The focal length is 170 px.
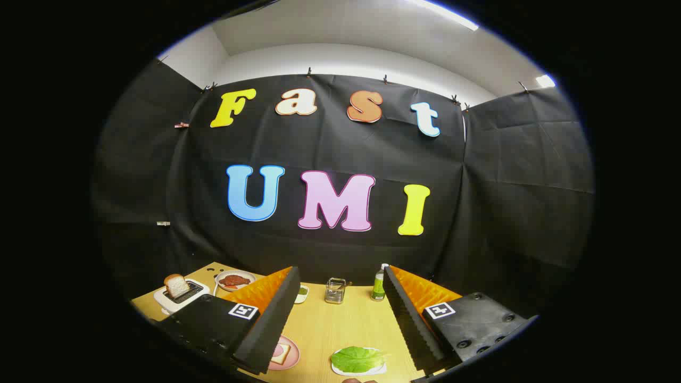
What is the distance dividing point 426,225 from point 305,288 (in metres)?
0.686

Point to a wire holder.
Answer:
(335, 290)

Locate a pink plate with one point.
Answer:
(292,355)

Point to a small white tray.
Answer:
(380, 370)

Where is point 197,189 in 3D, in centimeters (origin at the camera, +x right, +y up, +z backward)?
(-85.4, 6.3, -74.1)

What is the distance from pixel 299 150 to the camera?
785 millimetres

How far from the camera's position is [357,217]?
0.796 metres

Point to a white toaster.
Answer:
(183, 297)

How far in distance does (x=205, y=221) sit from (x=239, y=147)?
51.6 centimetres

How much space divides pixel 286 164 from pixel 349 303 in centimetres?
75.0

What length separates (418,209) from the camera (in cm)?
82.7

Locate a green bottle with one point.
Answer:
(379, 285)

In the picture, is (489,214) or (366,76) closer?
(489,214)

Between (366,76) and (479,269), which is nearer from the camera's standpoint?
(479,269)

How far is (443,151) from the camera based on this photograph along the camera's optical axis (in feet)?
2.767

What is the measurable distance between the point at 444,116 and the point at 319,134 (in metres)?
0.785

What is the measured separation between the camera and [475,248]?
2.320 ft

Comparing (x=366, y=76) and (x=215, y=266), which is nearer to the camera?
(x=215, y=266)

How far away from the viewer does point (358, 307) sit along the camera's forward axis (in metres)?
0.540

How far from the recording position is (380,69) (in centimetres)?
85.7

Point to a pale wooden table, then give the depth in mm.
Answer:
(340,324), 431 mm

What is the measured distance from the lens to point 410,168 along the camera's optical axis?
824mm

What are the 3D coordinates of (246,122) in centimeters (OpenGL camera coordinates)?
(-55.0, 48.3, -76.8)
